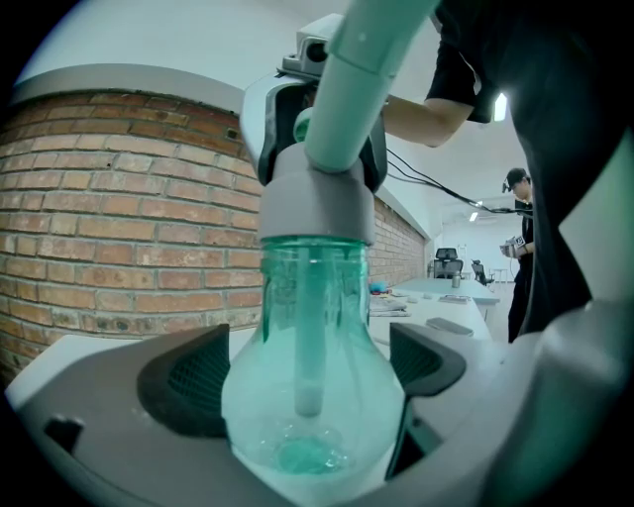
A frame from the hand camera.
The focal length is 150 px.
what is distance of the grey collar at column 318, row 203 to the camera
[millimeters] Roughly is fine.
60 mm

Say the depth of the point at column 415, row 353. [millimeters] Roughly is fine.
70 mm

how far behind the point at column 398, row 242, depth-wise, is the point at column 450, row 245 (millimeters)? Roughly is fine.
1848 mm

